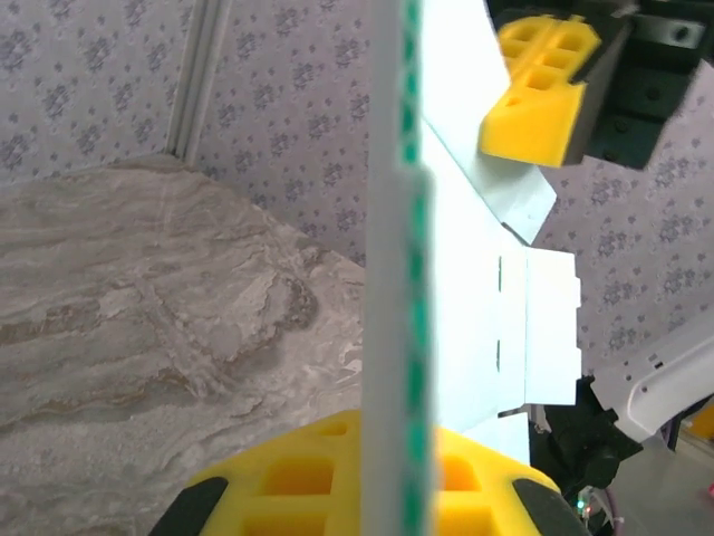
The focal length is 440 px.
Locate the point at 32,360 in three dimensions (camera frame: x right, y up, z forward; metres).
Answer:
(-0.300, -0.083, 0.394)

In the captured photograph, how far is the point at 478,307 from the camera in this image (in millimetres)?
197

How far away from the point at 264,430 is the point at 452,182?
0.36m

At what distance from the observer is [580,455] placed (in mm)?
448

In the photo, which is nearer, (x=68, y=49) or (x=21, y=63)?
(x=21, y=63)

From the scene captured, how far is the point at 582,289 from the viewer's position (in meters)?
0.73

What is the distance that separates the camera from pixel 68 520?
312 mm

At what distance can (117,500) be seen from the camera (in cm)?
33.4

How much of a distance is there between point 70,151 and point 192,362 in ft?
1.37

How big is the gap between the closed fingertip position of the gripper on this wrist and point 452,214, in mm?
94

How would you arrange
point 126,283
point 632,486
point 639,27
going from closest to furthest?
point 639,27
point 126,283
point 632,486

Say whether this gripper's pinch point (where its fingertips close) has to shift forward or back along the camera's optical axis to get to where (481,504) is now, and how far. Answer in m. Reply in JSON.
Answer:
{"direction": "back", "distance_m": 0.036}

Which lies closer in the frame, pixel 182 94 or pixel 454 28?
pixel 454 28

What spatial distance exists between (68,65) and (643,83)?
0.67 m

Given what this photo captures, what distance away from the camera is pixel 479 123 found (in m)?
0.16

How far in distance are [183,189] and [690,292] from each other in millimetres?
833

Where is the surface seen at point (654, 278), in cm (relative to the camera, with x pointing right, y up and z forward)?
(46.2, -1.6, 68.6)

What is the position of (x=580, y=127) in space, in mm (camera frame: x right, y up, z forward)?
(89, 58, 178)

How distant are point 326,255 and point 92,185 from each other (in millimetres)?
369

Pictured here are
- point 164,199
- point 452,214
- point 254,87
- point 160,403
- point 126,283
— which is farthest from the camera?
point 254,87

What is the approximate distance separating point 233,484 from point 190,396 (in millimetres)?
411

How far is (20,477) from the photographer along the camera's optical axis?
321 mm

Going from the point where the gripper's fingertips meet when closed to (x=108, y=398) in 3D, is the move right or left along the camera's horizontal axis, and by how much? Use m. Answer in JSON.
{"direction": "left", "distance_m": 0.233}

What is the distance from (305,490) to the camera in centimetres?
7.1

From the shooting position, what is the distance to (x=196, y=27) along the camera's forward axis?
74.1 cm

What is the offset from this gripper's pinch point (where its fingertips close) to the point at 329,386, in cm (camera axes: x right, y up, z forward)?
(-4.0, -10.4, 42.4)

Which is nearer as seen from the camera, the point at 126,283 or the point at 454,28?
the point at 454,28
